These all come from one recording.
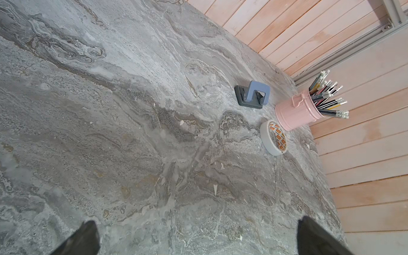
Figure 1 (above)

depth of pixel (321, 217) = 59.2 centimetres
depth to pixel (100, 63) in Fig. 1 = 31.6 centimetres
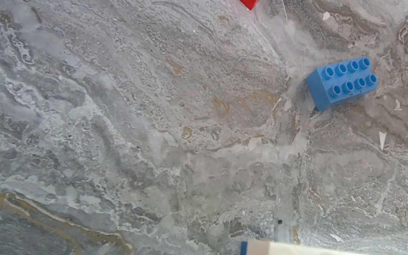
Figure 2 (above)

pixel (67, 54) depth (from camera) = 20.7 centimetres
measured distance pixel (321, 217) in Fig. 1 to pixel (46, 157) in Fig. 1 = 65.6 centimetres
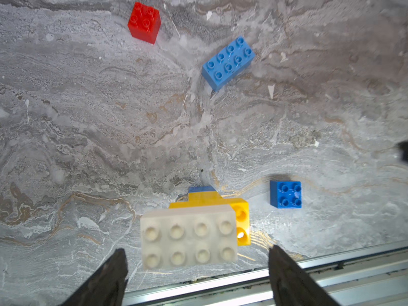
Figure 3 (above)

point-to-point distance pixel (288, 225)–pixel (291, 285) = 18.3 centimetres
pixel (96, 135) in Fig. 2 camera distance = 19.4 centimetres
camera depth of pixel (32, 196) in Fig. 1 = 21.5 centimetres
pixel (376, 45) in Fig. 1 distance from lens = 73.5 centimetres
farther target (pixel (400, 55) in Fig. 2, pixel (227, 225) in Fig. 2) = pixel (400, 55) in Fig. 2
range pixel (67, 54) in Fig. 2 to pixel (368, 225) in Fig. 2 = 26.0 centimetres
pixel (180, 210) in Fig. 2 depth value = 18.8 centimetres
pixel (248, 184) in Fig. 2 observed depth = 20.2 centimetres
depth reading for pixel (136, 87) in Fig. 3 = 22.8 centimetres
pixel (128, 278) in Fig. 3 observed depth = 21.3 centimetres
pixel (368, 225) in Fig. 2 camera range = 21.2 centimetres
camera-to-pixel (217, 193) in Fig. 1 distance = 37.9 centimetres
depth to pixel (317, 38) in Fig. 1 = 74.1 centimetres
